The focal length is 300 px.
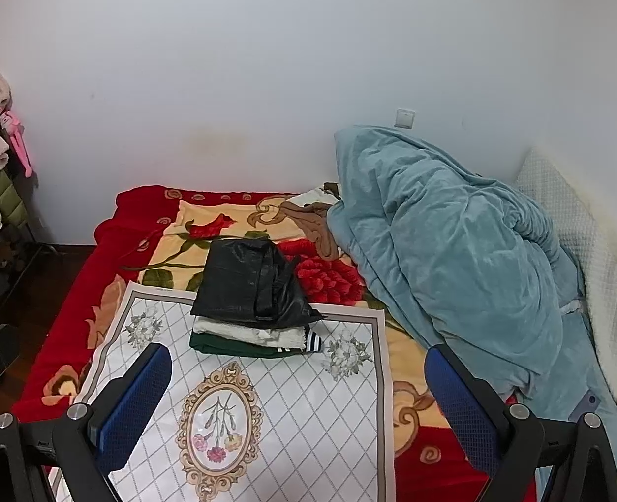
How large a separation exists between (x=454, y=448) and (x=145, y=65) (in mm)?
1863

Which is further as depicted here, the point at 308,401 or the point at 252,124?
the point at 252,124

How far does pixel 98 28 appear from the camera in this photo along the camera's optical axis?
0.86 meters

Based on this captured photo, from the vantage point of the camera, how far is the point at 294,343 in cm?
88.6

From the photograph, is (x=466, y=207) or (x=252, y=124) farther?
(x=252, y=124)

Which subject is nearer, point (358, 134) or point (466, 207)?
point (466, 207)

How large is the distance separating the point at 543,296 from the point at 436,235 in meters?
0.42

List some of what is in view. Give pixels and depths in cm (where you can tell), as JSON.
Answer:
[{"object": "teal duvet", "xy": [447, 258], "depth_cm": 79.1}, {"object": "red blanket", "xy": [68, 323]}]

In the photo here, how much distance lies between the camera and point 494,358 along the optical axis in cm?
71.7

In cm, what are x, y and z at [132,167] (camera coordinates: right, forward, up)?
(-93.1, 138.9, 44.4)

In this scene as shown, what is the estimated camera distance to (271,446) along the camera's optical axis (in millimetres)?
702

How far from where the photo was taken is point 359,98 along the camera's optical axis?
1152 mm

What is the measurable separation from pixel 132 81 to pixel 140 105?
0.429ft

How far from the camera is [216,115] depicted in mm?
1208

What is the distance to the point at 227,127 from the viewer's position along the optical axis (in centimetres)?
125.2

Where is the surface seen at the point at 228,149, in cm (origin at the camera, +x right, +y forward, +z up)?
(-36.8, 132.9, 47.0)

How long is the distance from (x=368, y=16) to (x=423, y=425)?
144.4cm

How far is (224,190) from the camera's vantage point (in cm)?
148.4
